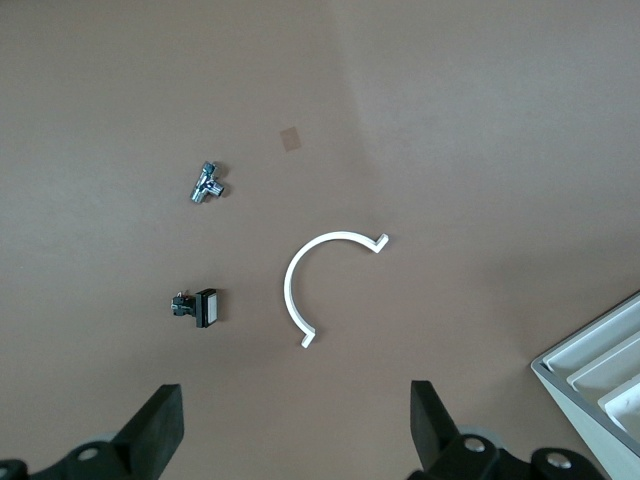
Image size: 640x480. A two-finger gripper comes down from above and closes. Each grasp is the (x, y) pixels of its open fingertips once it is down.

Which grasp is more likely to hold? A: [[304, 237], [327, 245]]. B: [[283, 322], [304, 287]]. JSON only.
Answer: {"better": "B", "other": "slips"}

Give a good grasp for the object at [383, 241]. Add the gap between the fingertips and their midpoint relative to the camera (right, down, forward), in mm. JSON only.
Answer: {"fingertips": [[289, 249], [307, 262]], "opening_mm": 32, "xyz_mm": [-36, 17, 561]}

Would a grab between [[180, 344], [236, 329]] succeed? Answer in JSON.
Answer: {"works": false, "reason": "misses"}

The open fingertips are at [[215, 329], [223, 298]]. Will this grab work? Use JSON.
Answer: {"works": false, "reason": "slips"}

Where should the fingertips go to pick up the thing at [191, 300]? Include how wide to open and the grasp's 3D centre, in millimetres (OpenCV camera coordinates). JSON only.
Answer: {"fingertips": [[193, 326], [211, 279]], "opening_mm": 78, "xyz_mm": [-177, 86, 567]}

